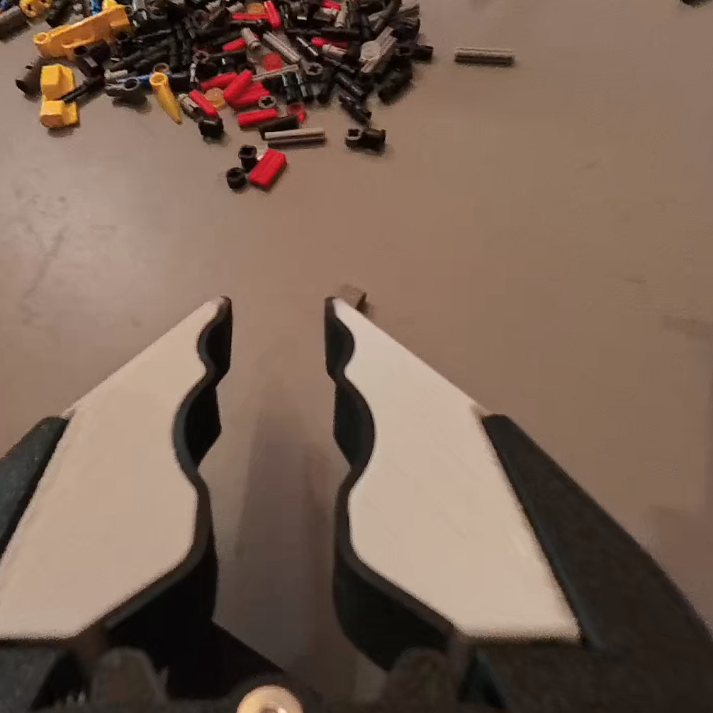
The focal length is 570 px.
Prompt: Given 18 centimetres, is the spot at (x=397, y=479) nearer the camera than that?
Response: yes

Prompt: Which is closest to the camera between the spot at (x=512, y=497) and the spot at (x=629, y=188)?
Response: the spot at (x=512, y=497)

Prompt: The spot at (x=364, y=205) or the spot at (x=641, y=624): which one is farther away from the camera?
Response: the spot at (x=364, y=205)

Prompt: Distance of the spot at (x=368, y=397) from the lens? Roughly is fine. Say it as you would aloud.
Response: ten centimetres

